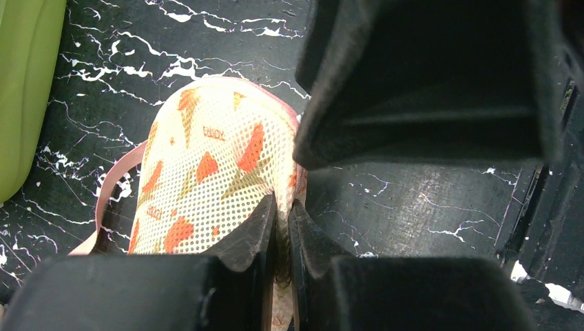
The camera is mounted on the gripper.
### Left/right offset of the laundry bag located at <207, 179> with respect to the end effector? Roughly is fine.
Left by 5 cm.

### Teleop check — nudging the hand 5 cm forward, would it still be short of the laundry bag located at <207, 179>?
No.

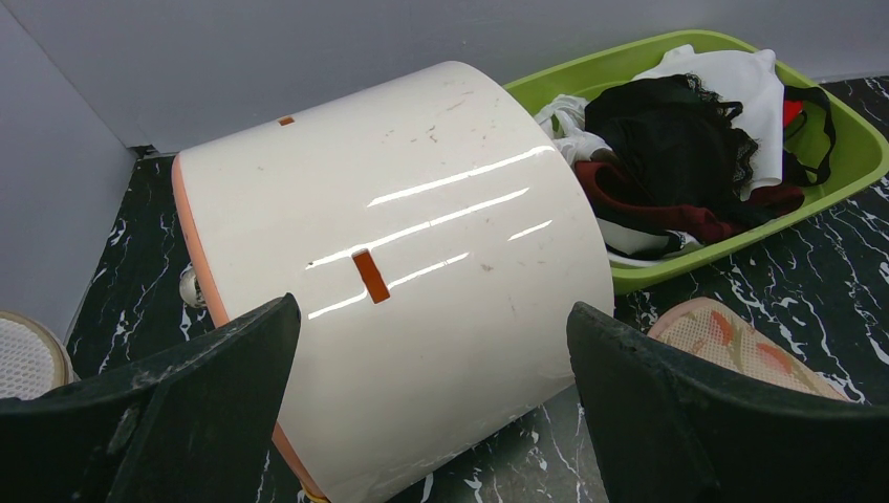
### Left/right offset of the bra with respect to the end effector? Roughly is fine.
Right by 22 cm.

### Teleop check — nudging the hand 62 cm forward, would it still be short of the bra?
No.

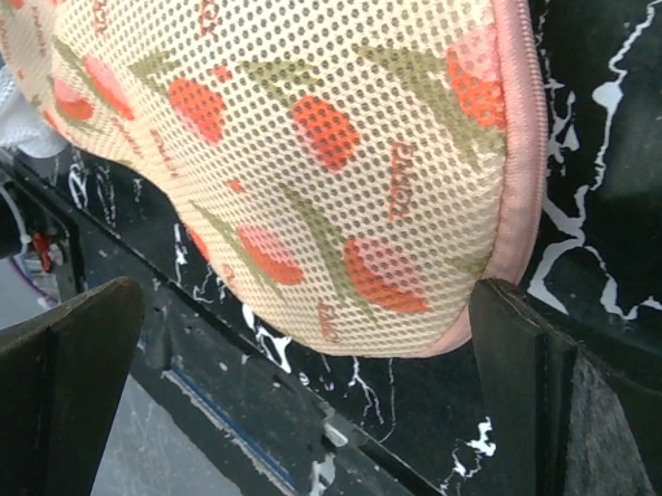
### Left/right offset of the zip located at <525, 101> with respect to the end effector? Roughly is fine.
Right by 5 cm.

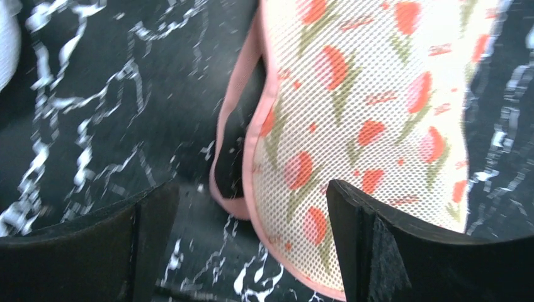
### Left/right offset of the laundry bag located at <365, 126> with respect to the end effector? Roughly is fine.
Right by 8 cm.

